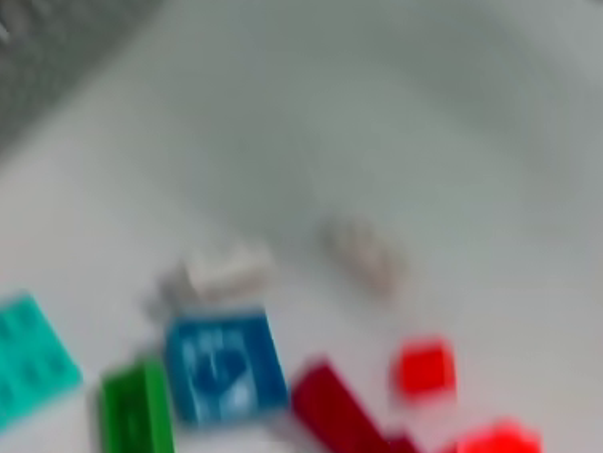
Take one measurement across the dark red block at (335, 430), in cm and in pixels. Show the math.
True size ≈ 1.7 cm
Endpoints: (320, 443), (363, 410)
Size in pixels = √((363 − 320)² + (443 − 410)²) = 54 px
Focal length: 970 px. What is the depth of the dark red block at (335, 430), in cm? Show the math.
Distance = focal length × true size ÷ size in pixels = 970 × 1.7 ÷ 54 = 30.5 cm
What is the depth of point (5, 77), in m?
0.247
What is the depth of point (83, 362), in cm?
28.6
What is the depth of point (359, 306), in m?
0.339
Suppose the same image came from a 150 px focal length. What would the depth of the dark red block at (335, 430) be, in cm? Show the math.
Distance = focal length × true size ÷ size in pixels = 150 × 1.7 ÷ 54 = 4.7 cm
